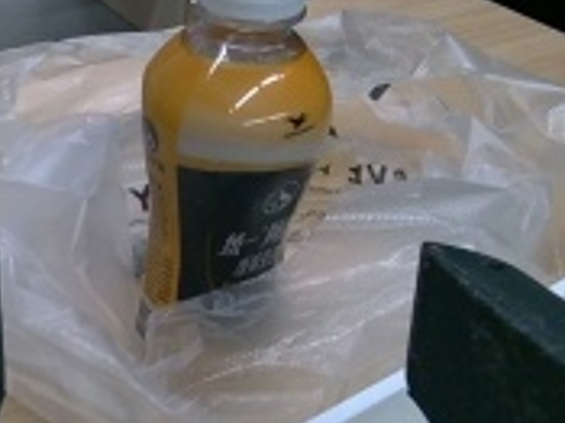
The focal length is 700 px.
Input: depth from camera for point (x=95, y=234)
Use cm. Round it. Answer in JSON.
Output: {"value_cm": 22}
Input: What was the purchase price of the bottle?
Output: The photo cannot show that.
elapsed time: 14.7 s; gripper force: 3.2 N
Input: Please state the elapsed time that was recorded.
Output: 14.7 s
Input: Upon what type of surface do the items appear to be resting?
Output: They appear to be resting on a light, wood-toned surface.
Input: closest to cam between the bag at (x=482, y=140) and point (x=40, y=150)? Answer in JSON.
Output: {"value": "point (x=40, y=150)"}
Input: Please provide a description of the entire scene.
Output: A bottle with an orange and black label and a pale cap stands amid crumpled, translucent plastic that bears some dark printing. Pale wood-toned surfaces are visible around and beneath the plastic. Dark gripper parts appear at the edges of the view, the larger one at the lower right.
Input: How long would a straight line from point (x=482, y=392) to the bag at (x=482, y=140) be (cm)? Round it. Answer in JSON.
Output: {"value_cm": 29}
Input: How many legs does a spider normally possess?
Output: Eight legs.
